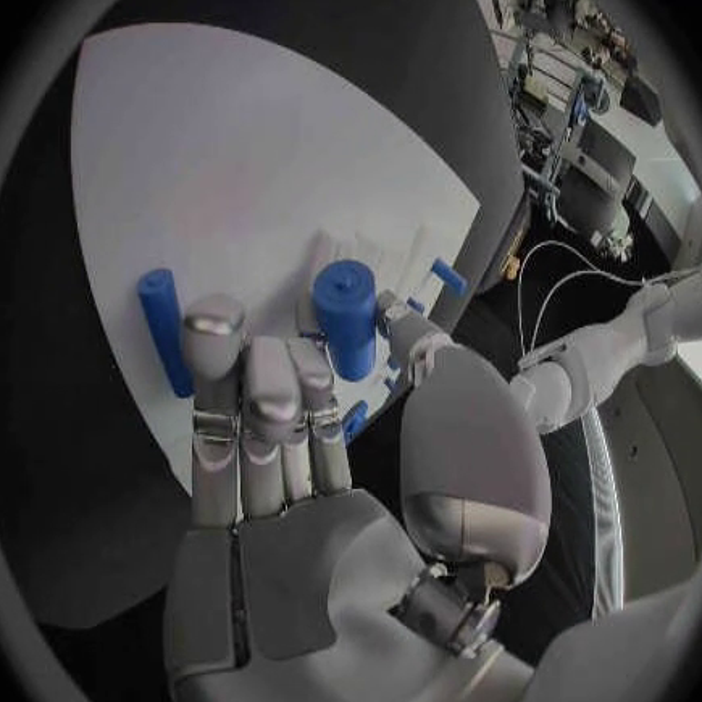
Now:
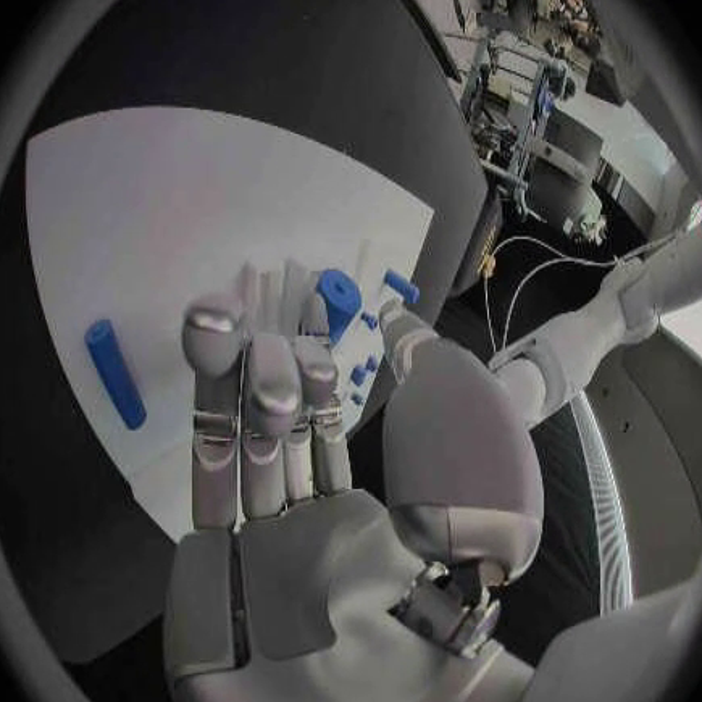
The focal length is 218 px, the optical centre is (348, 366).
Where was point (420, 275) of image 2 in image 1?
[460, 267]
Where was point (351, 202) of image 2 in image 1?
[415, 182]
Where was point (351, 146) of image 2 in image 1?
[421, 126]
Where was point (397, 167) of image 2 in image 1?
[455, 155]
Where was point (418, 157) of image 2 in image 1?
[472, 149]
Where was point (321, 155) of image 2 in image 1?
[396, 130]
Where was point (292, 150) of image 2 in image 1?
[373, 118]
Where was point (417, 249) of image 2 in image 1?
[460, 240]
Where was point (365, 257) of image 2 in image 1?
[419, 240]
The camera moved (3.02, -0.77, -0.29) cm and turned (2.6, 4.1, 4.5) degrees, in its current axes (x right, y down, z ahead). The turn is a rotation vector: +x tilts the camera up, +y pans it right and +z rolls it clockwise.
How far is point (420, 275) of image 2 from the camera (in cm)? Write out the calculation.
Match in image 1: (460, 267)
Lens distortion: too large to triangulate
Estimated depth ~ 35.4 cm
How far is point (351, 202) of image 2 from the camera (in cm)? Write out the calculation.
Match in image 1: (415, 182)
Lens distortion: too large to triangulate
Estimated depth ~ 15.0 cm
